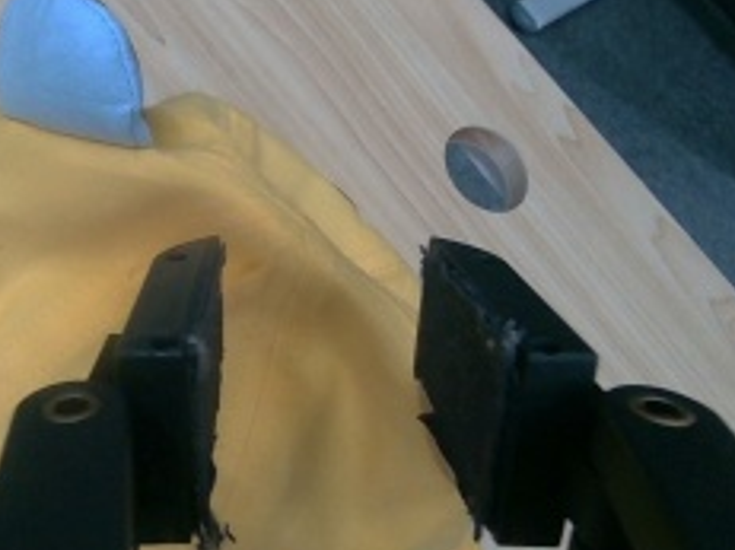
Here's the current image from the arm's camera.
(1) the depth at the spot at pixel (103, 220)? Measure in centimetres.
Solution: about 14.9 centimetres
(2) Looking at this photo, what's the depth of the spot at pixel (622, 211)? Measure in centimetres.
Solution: about 40.2 centimetres
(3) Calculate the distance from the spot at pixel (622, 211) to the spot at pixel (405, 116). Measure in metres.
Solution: about 0.133 metres
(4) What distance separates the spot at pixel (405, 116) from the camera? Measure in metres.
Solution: about 0.361 metres
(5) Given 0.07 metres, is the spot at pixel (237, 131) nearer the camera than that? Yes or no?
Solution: no
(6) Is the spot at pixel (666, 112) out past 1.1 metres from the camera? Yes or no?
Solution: yes
